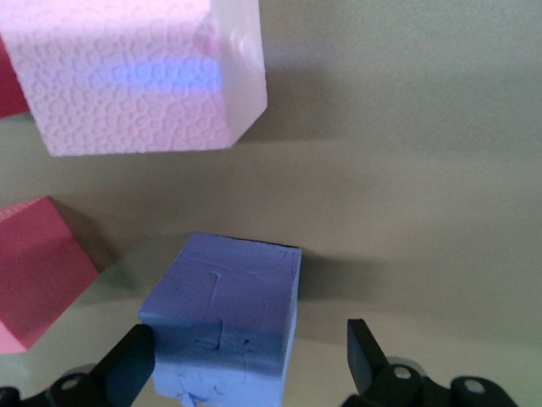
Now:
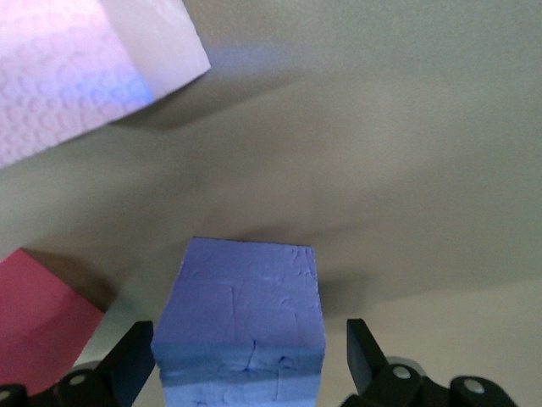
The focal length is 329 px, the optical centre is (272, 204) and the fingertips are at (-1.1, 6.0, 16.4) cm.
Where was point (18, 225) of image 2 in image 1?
[51, 179]
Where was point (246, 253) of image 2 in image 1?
[238, 250]
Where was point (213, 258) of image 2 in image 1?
[208, 250]
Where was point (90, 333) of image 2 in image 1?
[83, 287]
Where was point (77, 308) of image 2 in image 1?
[79, 261]
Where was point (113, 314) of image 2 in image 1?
[108, 276]
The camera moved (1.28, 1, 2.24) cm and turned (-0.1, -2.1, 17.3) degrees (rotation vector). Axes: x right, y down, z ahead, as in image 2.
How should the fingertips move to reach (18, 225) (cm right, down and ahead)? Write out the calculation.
Match in image 1: (51, 179)
Lens distortion: small
With the camera's turn undone = (51, 179) rotated by (0.1, 2.1, -17.3) degrees = (70, 243)
Parallax in x = 70 - 18 = 52 px
Pixels from centre = 70 - 272 = -202 px
Depth = (focal length * move right - pixels from centre * move ahead) / parallax = (329 * 1.28 - (-202) * 2.24) / 52 = (421.12 - (-452.48)) / 52 = 873.6 / 52 = 16.8 cm
Right of the camera: about -13.2 cm
Down from the camera: about 1.1 cm
From the fingertips = (right, down, depth) - fingertips = (-13.2, 1.1, 16.8) - (-1.1, 6.0, 16.4) = (-12.1, -4.9, 0.4) cm
Between the fingers? no
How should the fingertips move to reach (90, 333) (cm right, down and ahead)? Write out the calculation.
Match in image 1: (83, 287)
Lens distortion: small
With the camera's turn undone = (83, 287) rotated by (0.1, 2.1, -17.3) degrees = (131, 335)
Parallax in x = 131 - 90 = 41 px
Pixels from centre = 131 - 272 = -141 px
Depth = (focal length * move right - pixels from centre * move ahead) / parallax = (329 * 1.28 - (-141) * 2.24) / 41 = (421.12 - (-315.84)) / 41 = 736.96 / 41 = 18.0 cm
Right of the camera = (x - centre x) * depth / focal length = (90 - 272) * 18.0 / 329 = -10.0 cm
Down from the camera = (y - centre y) * depth / focal length = (333 - 204) * 18.0 / 329 = 7.1 cm
From the fingertips = (right, down, depth) - fingertips = (-10.0, 7.1, 18.0) - (-1.1, 6.0, 16.4) = (-8.9, 1.1, 1.6) cm
Between the fingers? no
